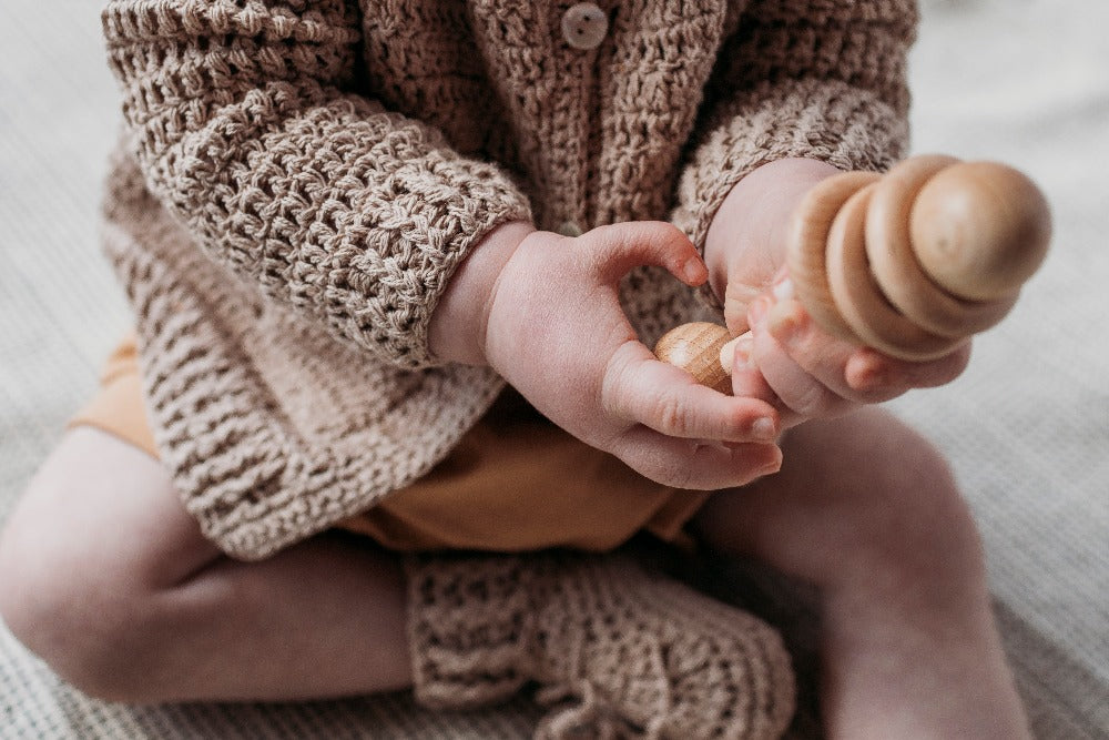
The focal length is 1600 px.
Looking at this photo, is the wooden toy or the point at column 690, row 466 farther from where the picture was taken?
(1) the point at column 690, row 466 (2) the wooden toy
(1)
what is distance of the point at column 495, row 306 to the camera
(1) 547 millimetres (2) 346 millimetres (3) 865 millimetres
(1)
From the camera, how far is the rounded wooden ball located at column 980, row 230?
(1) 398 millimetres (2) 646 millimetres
(1)
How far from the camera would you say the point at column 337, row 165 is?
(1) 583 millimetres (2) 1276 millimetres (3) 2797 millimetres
(1)
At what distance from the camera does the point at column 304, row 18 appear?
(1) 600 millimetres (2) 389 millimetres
(1)
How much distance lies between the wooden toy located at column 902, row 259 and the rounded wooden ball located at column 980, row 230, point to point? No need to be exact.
22 millimetres
